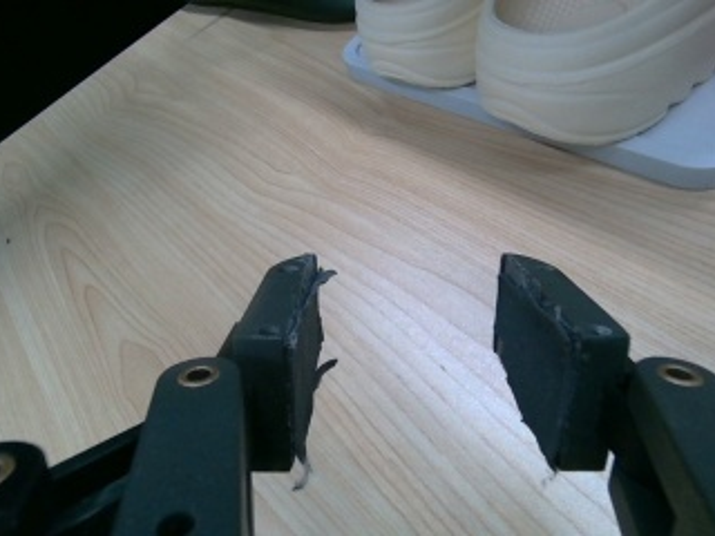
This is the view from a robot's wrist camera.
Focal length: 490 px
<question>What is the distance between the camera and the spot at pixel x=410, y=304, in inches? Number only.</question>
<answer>8.2</answer>
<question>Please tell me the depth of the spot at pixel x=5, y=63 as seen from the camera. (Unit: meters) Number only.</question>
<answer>0.455</answer>
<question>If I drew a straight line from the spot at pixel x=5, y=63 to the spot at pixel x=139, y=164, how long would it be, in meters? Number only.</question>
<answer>0.233</answer>
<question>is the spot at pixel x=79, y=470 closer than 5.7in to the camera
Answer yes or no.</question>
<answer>Yes</answer>
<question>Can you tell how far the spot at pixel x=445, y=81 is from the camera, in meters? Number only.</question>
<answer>0.257</answer>
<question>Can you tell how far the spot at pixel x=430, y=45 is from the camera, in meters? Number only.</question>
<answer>0.241</answer>
